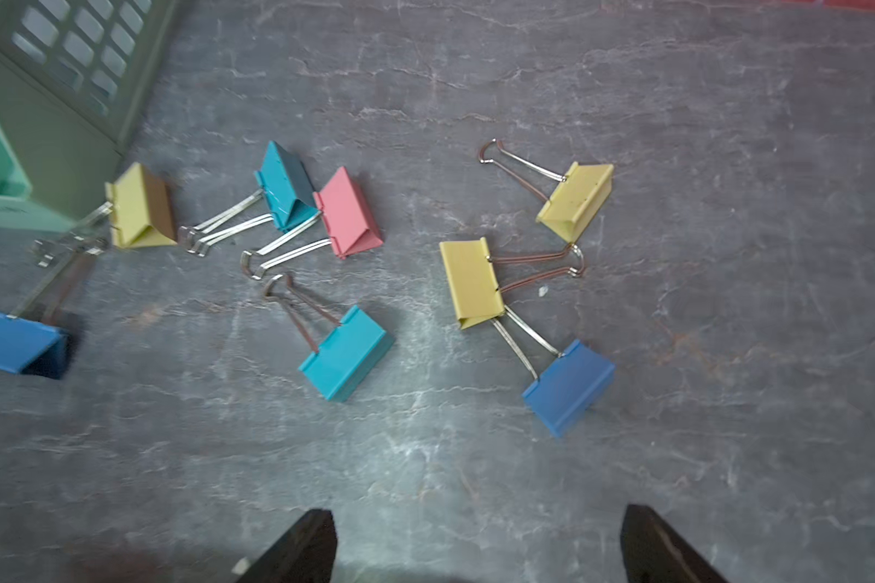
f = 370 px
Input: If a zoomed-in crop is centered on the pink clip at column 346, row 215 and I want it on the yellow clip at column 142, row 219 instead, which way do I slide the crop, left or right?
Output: Left
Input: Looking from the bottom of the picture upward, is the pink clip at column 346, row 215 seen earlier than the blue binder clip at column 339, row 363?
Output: No
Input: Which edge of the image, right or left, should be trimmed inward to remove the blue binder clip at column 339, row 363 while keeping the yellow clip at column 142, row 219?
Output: Right
